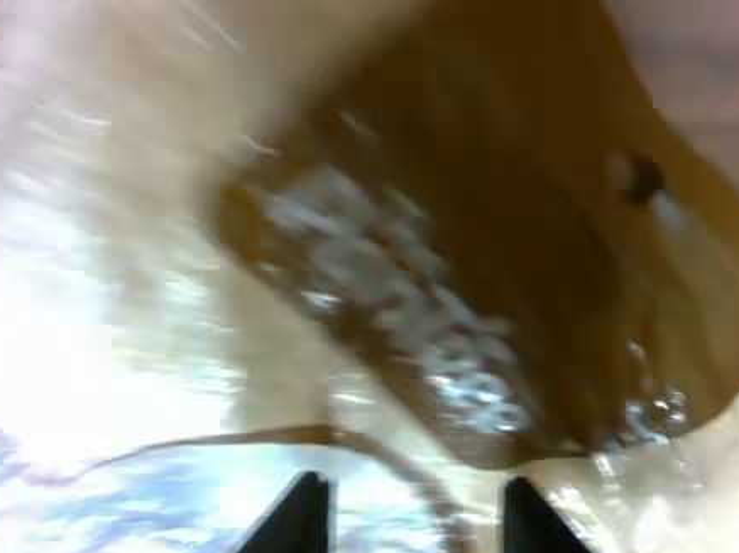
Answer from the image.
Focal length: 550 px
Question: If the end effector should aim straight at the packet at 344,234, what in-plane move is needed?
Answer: 0.013 meters left, 0.045 meters up

